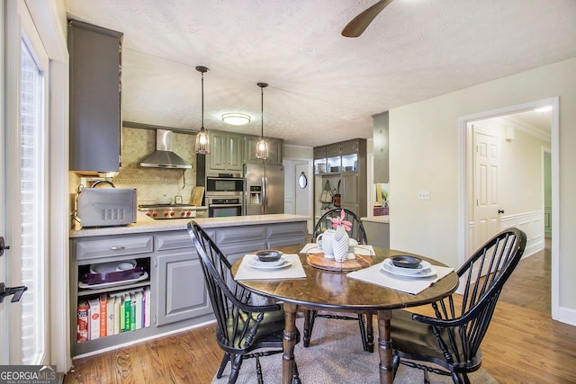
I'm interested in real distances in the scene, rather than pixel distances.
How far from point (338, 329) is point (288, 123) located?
10.9 ft

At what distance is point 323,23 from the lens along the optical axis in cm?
188

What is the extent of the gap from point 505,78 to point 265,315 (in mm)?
3207

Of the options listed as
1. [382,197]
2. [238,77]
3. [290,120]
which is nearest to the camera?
[238,77]

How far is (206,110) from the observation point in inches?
154

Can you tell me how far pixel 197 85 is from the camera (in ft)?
9.93

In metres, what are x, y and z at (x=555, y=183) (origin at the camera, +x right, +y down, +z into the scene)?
(2.45, -0.07, 2.51)

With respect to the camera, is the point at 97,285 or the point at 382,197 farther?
the point at 382,197

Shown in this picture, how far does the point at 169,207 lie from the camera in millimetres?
4691

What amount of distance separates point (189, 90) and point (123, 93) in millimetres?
835

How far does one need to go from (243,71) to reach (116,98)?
116 cm

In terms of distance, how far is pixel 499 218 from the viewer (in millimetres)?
4082

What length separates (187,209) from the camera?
4738 millimetres

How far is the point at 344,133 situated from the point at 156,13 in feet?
13.5

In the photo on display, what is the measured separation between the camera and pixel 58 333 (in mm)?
1667

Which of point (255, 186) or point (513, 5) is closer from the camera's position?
point (513, 5)

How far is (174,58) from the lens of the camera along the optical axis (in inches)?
94.3

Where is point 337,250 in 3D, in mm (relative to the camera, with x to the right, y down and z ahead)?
(284, 333, 1560)

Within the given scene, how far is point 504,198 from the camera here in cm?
420

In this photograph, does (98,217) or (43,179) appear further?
(98,217)

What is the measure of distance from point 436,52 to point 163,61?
235 centimetres

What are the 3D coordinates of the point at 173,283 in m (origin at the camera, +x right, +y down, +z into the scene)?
(-0.90, 0.72, 2.16)

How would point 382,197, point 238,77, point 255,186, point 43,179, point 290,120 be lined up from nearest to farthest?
point 43,179 → point 238,77 → point 290,120 → point 255,186 → point 382,197
